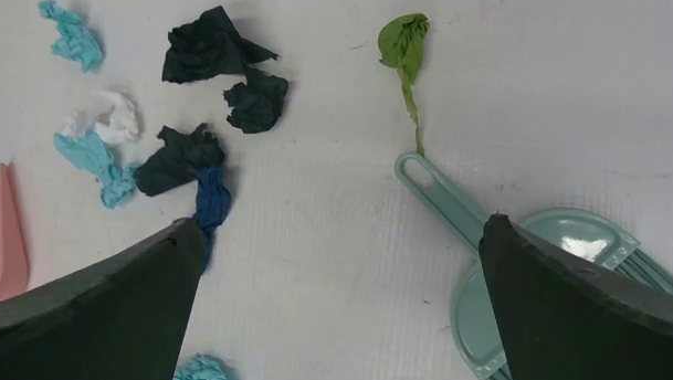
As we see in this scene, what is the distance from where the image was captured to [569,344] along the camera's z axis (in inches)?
3.56

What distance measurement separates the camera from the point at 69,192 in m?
0.412

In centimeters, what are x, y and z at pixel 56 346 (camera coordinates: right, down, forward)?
(-4.3, 2.4, 7.5)

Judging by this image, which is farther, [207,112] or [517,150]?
[207,112]

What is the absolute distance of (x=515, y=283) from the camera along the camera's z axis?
0.118 metres

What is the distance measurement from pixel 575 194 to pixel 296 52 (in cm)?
20.6

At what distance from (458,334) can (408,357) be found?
1.43 inches

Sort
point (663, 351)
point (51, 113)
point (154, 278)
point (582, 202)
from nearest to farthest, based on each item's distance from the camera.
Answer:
point (663, 351) → point (154, 278) → point (582, 202) → point (51, 113)

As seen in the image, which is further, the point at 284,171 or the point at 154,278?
the point at 284,171

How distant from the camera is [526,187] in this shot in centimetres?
28.5

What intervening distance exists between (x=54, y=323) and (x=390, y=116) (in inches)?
10.32

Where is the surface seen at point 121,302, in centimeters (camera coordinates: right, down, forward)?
(-4.3, 2.2, 9.6)

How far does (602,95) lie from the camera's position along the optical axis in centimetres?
27.1

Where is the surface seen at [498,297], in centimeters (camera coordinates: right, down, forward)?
(4.5, 3.0, 13.1)

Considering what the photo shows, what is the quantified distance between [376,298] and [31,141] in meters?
0.340

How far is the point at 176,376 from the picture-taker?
354 millimetres

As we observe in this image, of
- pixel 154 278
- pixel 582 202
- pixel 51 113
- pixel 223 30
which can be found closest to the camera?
pixel 154 278

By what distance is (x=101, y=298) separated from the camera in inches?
3.47

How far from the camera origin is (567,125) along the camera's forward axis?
0.910ft

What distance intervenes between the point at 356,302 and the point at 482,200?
0.107 metres

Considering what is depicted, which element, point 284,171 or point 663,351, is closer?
point 663,351

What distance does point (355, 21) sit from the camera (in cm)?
32.4

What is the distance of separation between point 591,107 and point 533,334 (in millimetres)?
211
